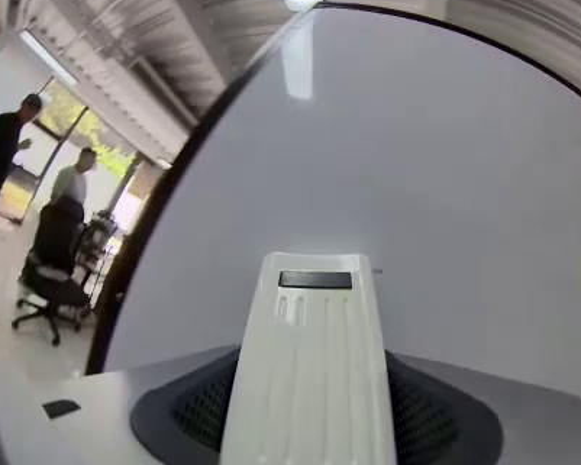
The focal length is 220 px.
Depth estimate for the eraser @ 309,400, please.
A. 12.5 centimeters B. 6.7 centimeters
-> B.
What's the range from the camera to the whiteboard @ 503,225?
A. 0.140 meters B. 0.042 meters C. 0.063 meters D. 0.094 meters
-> D.
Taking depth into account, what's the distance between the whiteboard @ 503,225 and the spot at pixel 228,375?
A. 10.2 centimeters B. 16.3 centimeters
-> B.
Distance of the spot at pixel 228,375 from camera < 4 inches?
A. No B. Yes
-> B.
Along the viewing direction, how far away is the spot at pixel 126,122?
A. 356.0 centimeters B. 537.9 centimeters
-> A.
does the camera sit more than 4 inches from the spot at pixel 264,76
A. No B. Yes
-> B.
